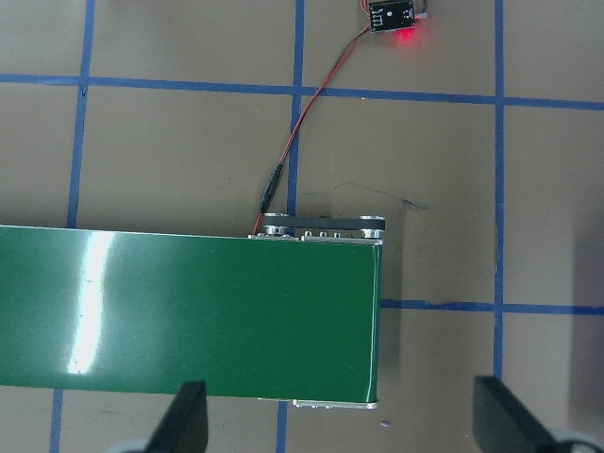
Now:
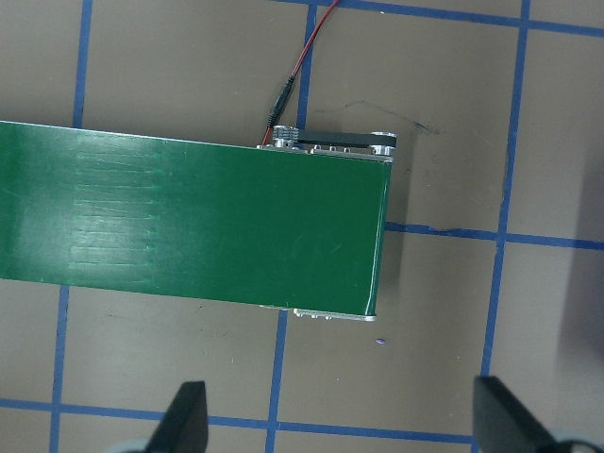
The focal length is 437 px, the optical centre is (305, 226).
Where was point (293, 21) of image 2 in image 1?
[279, 111]
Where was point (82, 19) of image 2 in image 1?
[77, 120]
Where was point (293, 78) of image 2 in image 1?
[281, 165]
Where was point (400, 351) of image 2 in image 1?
[406, 433]
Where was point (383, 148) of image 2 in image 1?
[373, 232]
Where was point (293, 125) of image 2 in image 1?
[284, 210]
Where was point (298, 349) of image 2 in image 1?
[300, 438]
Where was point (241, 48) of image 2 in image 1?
[230, 139]
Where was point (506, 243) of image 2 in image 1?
[504, 314]
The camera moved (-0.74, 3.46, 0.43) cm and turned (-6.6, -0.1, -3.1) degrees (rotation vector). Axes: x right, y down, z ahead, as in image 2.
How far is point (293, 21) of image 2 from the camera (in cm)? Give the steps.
Same point in image 1: (279, 111)
Lens distortion: small
Without the rotation = (279, 111) rotated by (6.6, 0.1, 3.1) degrees = (287, 54)
Disparity in y = 54 - 21 = 33 px
Pixels from centre = 54 - 226 = -172 px
Depth = (focal length × move down - pixels from centre × move ahead) / disparity = (437 × 3.46 - (-172) × 0.43) / 33 = (1512.02 - (-73.96)) / 33 = 1585.98 / 33 = 48.1 cm
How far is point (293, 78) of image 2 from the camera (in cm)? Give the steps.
Same point in image 1: (281, 165)
Lens distortion: small
Without the rotation = (281, 165) rotated by (6.6, 0.1, 3.1) degrees = (286, 111)
Disparity in y = 111 - 78 = 33 px
Pixels from centre = 111 - 226 = -115 px
Depth = (focal length × move down - pixels from centre × move ahead) / disparity = (437 × 3.46 - (-115) × 0.43) / 33 = (1512.02 - (-49.45)) / 33 = 1561.47 / 33 = 47.3 cm
